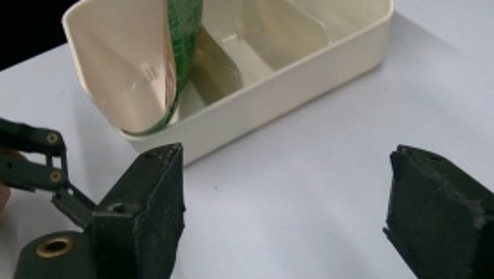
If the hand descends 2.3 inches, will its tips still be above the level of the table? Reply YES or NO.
YES
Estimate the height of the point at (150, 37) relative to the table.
1.6 inches
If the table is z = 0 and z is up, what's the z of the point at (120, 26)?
2.4 inches
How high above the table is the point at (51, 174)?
3.1 inches
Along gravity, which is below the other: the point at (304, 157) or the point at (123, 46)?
The point at (304, 157)
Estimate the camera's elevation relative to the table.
8.7 inches
